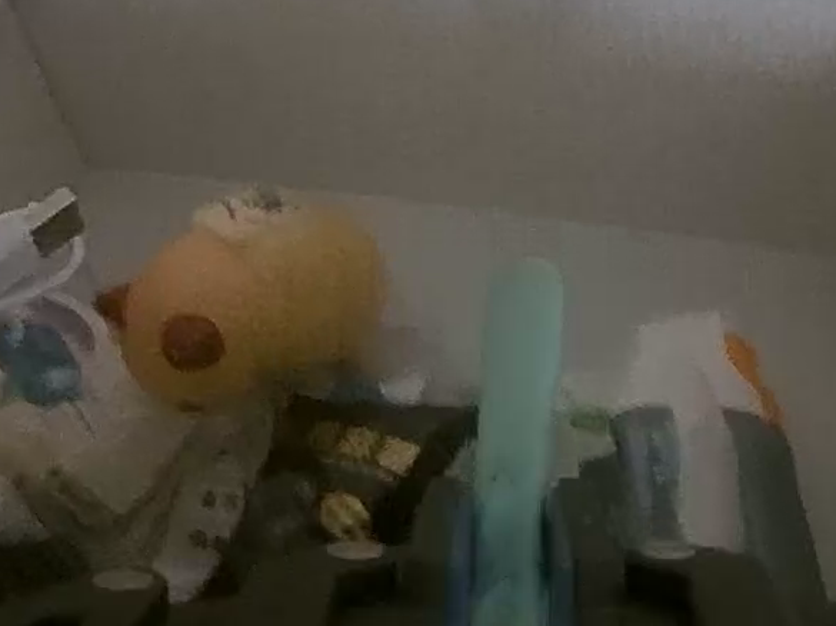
breadth of the plush ball at 252,313: 1.9 in
farther object (the pale green stick at 516,409 | the plush ball at 252,313): The plush ball
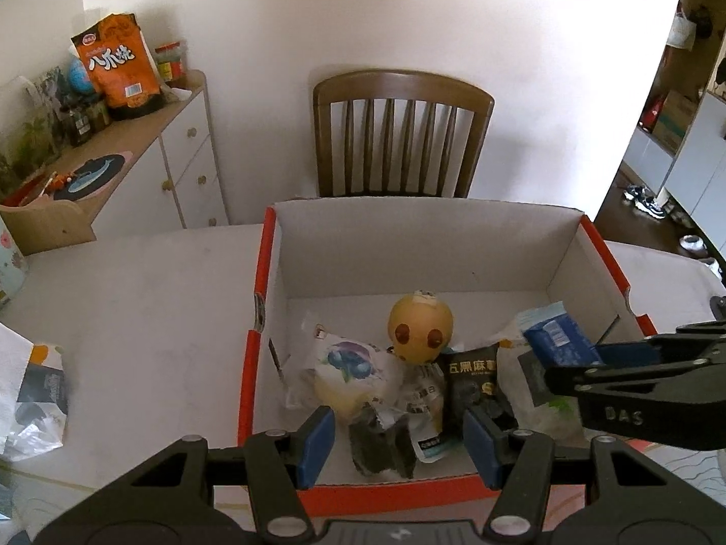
farther object (the blue snack packet at 556,340 | the wooden chair at 403,137): The wooden chair
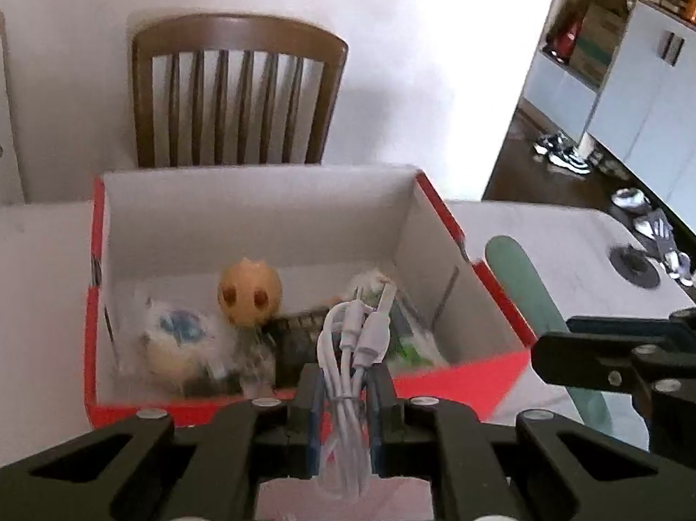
farther object (the orange ball at 248,292 | the wooden chair at 237,93): The wooden chair
